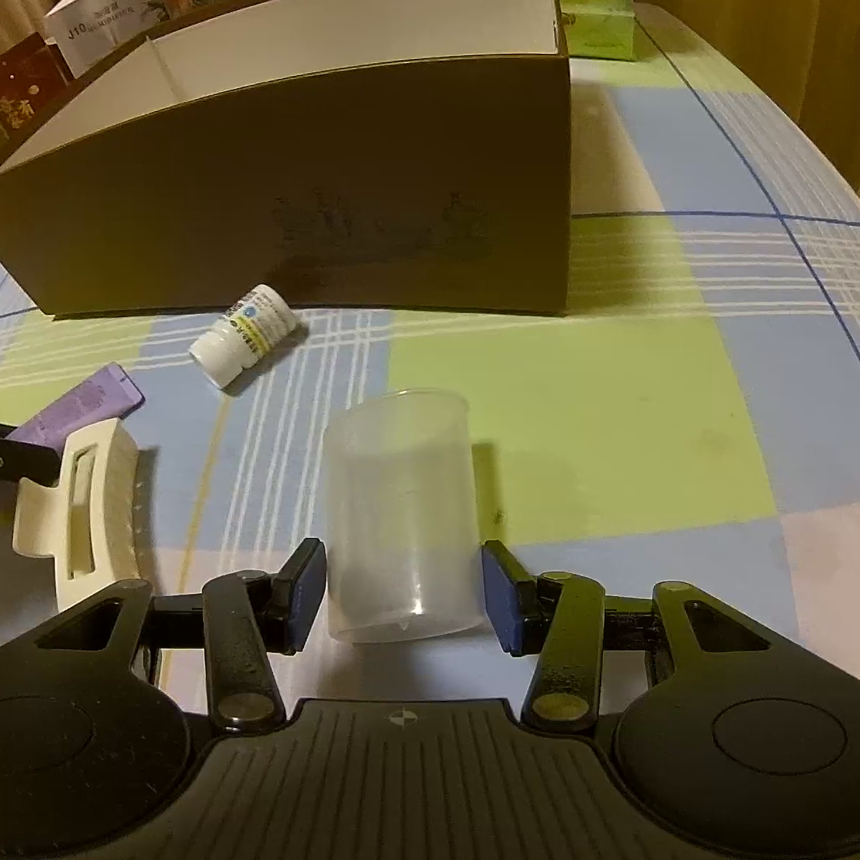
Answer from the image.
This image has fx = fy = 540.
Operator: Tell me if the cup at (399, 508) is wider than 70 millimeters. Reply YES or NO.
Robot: NO
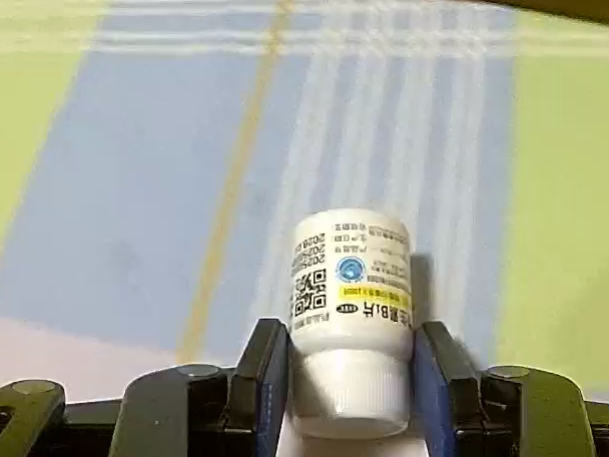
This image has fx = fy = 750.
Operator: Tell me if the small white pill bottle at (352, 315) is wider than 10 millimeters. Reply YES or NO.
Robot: YES
